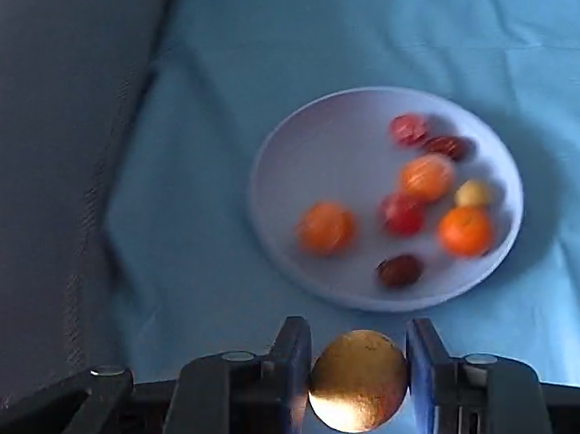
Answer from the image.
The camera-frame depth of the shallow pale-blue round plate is 18.6 in.
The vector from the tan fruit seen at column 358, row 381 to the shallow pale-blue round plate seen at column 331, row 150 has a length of 13.7 in.
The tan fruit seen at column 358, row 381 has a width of 0.9 in.
